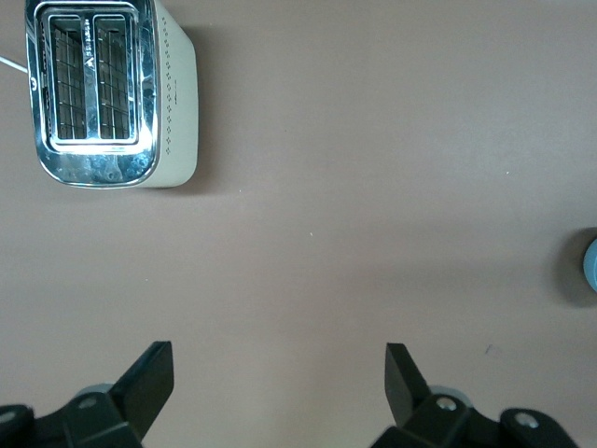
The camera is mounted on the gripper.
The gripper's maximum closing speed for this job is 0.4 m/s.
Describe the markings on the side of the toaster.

The side of the toaster has a row of small dark markings running along it.

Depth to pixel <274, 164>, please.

~23.7 inches

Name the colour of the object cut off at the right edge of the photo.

Light blue

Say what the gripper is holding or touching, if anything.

The gripper is not holding or touching anything.

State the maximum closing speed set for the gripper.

The maximum closing speed is 0.4 m/s.

